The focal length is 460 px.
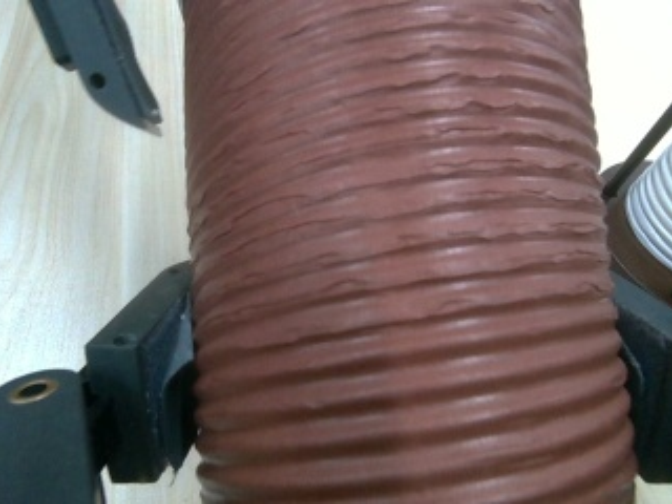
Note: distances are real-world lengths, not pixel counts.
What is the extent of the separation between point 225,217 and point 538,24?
5.2cm

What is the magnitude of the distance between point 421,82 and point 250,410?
0.047 m

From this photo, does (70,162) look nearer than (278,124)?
No

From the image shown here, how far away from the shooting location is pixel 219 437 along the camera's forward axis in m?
0.065

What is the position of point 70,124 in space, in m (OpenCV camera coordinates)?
(-0.137, -0.066, 0.236)

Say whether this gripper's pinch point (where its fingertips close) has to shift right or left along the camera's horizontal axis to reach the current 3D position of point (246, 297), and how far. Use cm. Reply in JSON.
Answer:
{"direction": "left", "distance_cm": 2.2}

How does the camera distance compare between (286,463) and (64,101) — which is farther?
(64,101)

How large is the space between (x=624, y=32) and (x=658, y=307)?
1.302 ft

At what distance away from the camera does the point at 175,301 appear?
76 mm

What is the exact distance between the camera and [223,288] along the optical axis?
0.066m

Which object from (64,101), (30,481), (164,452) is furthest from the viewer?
(64,101)

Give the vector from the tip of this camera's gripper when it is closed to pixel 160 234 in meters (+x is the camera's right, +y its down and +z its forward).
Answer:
(-0.089, -0.015, 0.094)

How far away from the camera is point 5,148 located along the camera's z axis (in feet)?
0.727

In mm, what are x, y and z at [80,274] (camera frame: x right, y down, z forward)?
(-106, 9, 190)

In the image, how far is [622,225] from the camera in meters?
0.228

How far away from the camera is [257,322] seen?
0.200 feet

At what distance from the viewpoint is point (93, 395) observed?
0.065 metres

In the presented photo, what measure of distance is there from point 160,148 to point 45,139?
0.183 feet

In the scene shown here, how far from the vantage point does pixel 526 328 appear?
0.055 m

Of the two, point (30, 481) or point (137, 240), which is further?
point (137, 240)

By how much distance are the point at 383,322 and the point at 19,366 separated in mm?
168

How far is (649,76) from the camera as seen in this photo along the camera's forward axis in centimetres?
33.6

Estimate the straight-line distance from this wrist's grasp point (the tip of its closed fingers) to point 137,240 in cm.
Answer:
13.4

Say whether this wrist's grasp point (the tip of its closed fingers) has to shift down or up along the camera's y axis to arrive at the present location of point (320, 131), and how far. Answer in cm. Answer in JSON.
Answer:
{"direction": "up", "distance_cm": 2.2}

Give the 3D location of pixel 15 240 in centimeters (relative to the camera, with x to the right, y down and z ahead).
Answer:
(-13.7, -0.5, 19.5)

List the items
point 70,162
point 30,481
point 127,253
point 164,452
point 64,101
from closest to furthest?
1. point 30,481
2. point 164,452
3. point 127,253
4. point 70,162
5. point 64,101
